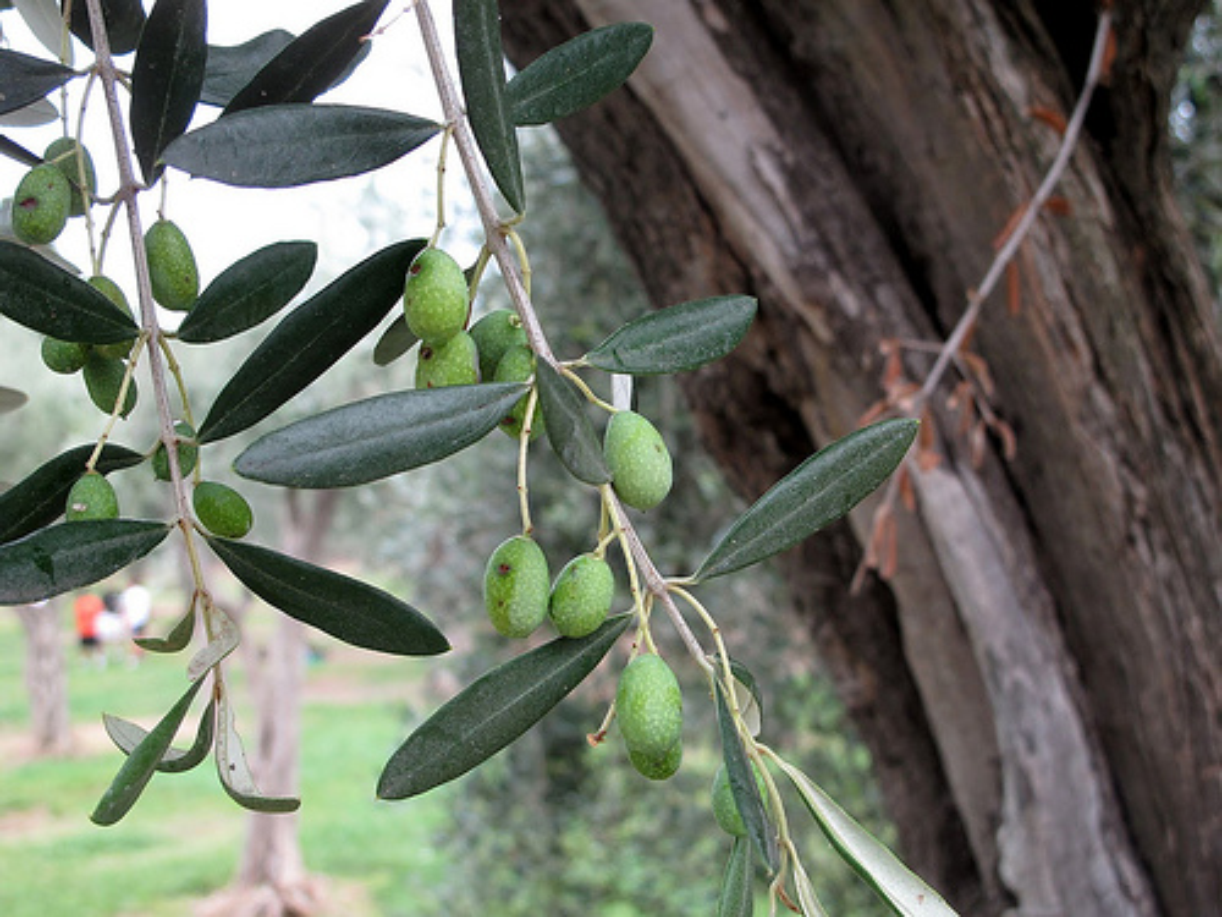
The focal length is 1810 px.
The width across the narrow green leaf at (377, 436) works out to 1.4 centimetres.
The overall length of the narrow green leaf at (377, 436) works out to 5.1 centimetres.
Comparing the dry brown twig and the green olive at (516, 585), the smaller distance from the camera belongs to the green olive.
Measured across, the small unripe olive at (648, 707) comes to 1.2 centimetres.
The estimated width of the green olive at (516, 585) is 1.1 centimetres.
